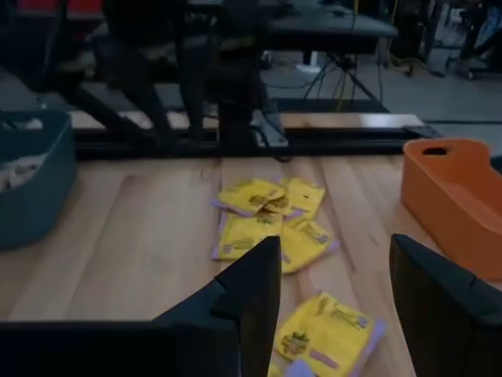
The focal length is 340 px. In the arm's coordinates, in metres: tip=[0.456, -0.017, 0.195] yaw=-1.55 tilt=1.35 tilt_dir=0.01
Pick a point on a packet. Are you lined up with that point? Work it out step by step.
Packet: pixel (323, 334)
Spot straight below the gripper: below the picture
Gap right in the picture ≈ 0.025 m
Gap up in the picture ≈ 0.097 m
Picture right, in the arm's axes = (cos(yaw), sin(yaw)) = (cos(-1.55), sin(-1.55)) = (0.021, -1.000)
Picture up, in the arm's axes = (-sin(yaw), cos(yaw)) = (1.000, 0.021)
Move = gap right · picture right + gap up · picture up = 0.025 · (0.021, -1.000) + 0.097 · (1.000, 0.021) = (0.098, -0.023) m
Target = tip + move = (0.456, -0.017) + (0.098, -0.023) = (0.554, -0.040) m
Distance to move = √(0.098² + (-0.023)²) = 0.101 m
Lined up (within 0.02 m)? 0.101 ≥ 0.02, so no
